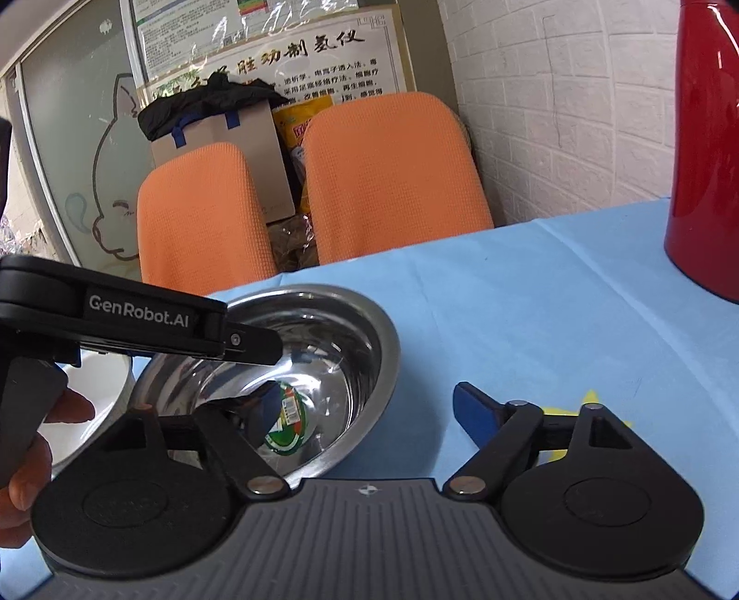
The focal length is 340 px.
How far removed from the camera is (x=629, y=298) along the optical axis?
19.5cm

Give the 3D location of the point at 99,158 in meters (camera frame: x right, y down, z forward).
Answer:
(-1.148, -0.609, 1.039)

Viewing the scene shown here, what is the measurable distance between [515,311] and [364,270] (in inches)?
5.35

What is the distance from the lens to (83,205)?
3.716 ft

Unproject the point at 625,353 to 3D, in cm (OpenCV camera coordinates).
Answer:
(15.0, 3.1, 16.0)

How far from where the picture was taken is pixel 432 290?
255 mm

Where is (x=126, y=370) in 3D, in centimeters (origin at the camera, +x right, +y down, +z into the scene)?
(-13.5, 3.9, 15.5)

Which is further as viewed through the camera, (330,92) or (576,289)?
(330,92)

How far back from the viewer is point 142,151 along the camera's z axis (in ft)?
3.484

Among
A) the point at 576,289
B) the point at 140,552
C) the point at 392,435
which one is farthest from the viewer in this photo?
the point at 576,289

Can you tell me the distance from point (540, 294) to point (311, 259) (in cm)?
83.0

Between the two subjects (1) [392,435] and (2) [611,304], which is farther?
(2) [611,304]

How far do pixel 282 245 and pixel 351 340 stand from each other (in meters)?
0.857

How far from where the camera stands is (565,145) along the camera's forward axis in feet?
1.684

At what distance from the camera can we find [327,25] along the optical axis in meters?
0.868

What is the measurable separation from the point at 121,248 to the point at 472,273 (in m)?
1.580

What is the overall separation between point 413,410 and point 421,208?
0.627m

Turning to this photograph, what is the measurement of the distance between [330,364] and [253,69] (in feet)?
3.874

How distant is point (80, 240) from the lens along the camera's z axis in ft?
3.968

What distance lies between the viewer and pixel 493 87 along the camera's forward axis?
0.718 metres

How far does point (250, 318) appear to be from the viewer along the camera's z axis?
0.199m

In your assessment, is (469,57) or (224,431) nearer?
(224,431)

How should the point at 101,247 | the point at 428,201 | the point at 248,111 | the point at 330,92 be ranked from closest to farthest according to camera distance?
1. the point at 428,201
2. the point at 248,111
3. the point at 330,92
4. the point at 101,247
